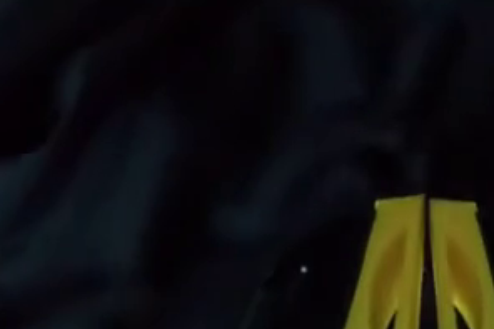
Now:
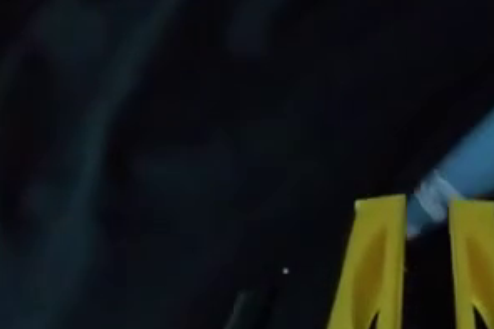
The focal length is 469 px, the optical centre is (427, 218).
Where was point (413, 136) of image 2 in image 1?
out of view
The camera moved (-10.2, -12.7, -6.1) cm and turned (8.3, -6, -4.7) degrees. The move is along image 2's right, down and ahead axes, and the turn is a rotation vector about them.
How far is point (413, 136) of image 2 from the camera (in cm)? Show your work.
Match in image 1: out of view, so can't triangulate
Depth ≈ 37.4 cm
